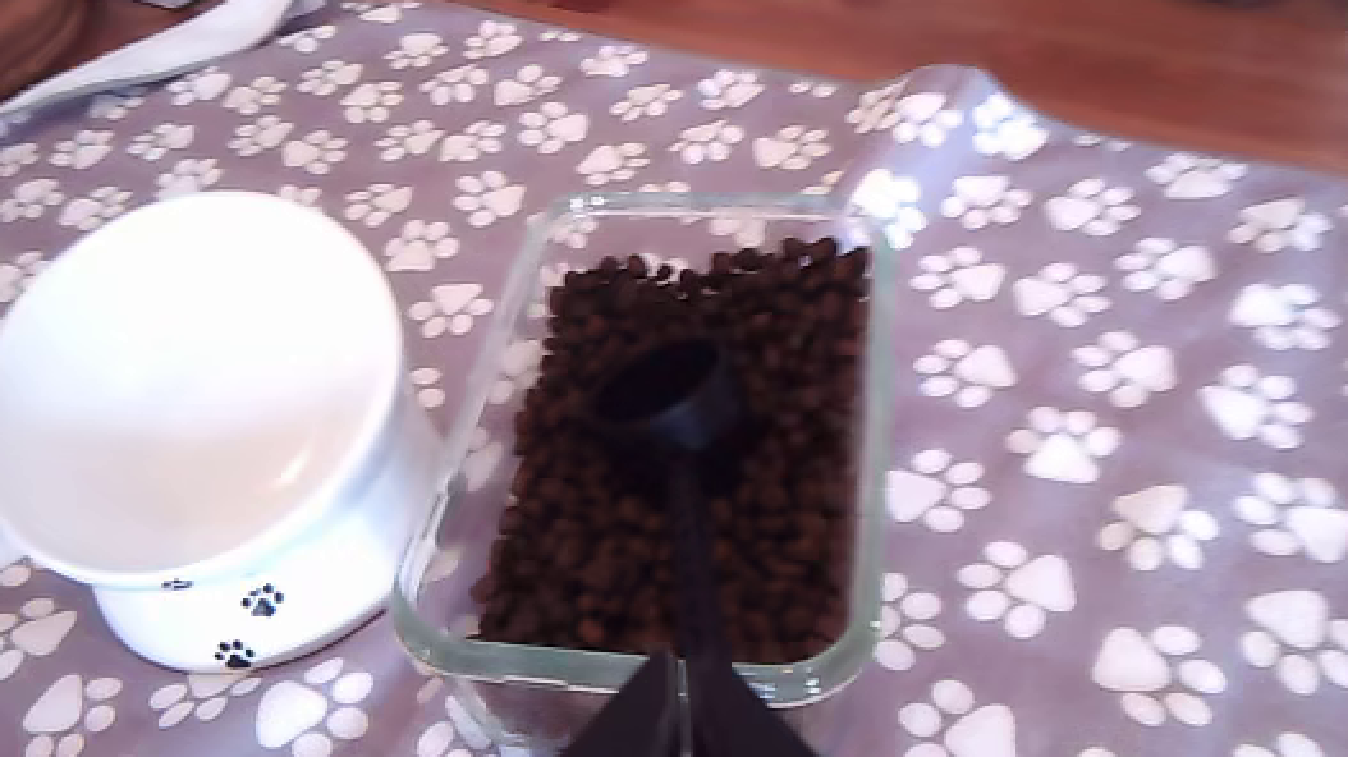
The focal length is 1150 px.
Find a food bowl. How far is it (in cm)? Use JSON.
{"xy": [203, 443], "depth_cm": 37.5}
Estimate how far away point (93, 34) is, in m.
0.693
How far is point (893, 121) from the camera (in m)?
0.471
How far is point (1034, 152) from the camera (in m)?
0.476
